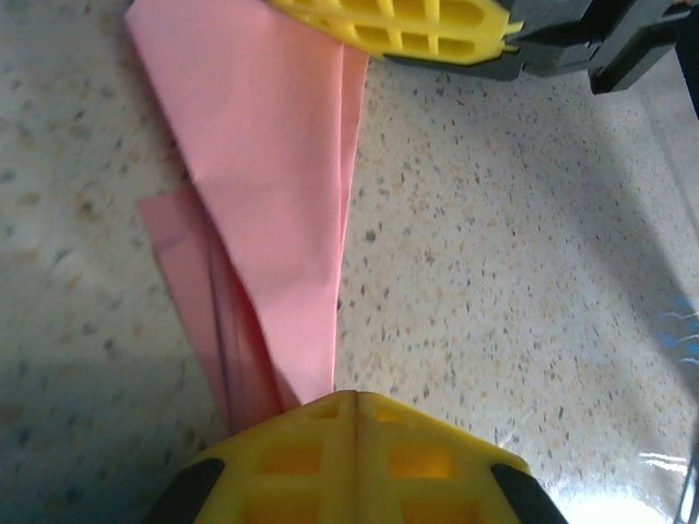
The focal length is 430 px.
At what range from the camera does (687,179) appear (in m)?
0.38

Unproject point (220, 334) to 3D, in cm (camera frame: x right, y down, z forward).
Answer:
(-2.7, 1.5, 8.7)

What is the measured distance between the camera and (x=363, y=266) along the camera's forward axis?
0.12 metres

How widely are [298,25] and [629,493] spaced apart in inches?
9.11

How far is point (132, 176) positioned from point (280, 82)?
45mm

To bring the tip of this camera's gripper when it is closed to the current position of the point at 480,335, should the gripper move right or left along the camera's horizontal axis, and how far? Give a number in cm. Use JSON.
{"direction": "right", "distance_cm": 4.2}

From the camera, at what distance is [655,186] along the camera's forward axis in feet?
1.02

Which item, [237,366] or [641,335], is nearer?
[237,366]

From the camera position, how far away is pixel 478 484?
0.191 ft

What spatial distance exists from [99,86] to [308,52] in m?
0.06

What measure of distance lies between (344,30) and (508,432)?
134mm

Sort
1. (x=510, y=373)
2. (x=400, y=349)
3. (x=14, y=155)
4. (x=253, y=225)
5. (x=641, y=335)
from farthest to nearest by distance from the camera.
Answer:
(x=641, y=335) > (x=510, y=373) > (x=400, y=349) > (x=253, y=225) > (x=14, y=155)

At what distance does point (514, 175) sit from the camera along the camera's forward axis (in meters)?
0.18

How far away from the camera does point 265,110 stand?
10.2 cm

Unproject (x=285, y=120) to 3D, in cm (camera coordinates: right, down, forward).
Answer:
(-1.6, -3.5, 10.5)

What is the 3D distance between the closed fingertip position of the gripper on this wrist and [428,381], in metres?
0.04

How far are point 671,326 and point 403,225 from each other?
0.811ft

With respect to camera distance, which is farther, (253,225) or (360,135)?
(360,135)

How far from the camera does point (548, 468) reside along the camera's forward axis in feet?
0.50

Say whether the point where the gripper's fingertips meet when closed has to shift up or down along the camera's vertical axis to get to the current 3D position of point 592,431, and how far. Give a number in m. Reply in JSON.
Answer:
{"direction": "down", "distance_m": 0.038}

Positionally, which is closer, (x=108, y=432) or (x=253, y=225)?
(x=108, y=432)

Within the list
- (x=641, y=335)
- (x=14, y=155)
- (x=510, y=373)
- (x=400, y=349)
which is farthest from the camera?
(x=641, y=335)

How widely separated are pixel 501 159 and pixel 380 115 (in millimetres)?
68

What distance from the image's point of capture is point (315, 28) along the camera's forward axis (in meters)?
0.12

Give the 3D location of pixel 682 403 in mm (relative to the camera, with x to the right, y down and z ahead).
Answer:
(203, 87, 257)

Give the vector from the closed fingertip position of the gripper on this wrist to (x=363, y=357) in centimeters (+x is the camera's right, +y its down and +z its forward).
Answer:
(0.2, -1.0, 1.6)

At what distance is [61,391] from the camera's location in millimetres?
68
